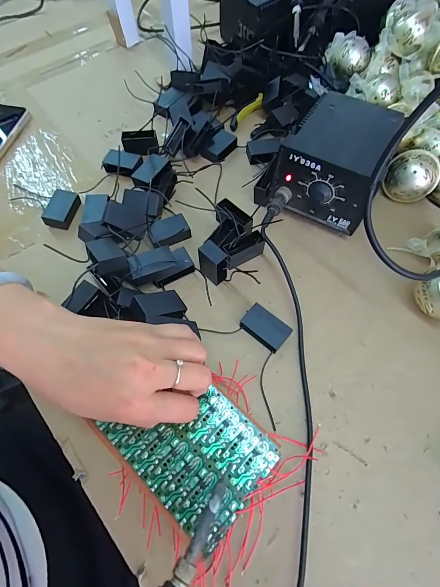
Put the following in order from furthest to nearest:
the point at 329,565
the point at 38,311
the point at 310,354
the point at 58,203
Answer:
the point at 58,203 > the point at 310,354 > the point at 329,565 > the point at 38,311

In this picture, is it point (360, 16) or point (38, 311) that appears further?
point (360, 16)

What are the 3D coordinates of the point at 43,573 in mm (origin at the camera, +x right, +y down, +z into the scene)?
(-172, 273, 297)

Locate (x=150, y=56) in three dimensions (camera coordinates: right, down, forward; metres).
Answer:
(-0.125, -0.425, 0.545)

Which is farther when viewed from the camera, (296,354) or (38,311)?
(296,354)

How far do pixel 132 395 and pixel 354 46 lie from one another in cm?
56.2

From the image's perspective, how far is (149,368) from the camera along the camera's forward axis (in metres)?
0.198

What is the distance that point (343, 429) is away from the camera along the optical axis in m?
0.287

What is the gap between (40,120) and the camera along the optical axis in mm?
492

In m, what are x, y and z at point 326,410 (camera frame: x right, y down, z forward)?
(0.103, 0.113, 0.294)

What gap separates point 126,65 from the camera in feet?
1.755

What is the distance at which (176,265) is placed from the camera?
33.1 centimetres

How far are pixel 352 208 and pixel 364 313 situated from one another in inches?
4.71

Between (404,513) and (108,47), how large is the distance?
80.3cm

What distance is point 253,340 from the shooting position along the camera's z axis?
0.322 metres

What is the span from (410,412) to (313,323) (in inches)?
4.81

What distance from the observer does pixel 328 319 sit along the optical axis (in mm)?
336

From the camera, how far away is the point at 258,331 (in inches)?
12.45

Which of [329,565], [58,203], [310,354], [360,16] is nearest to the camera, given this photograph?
[329,565]

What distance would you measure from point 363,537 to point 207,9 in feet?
3.005

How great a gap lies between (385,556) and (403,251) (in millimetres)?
302

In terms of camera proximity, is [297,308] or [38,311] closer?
[38,311]

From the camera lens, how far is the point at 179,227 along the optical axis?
38.3 cm
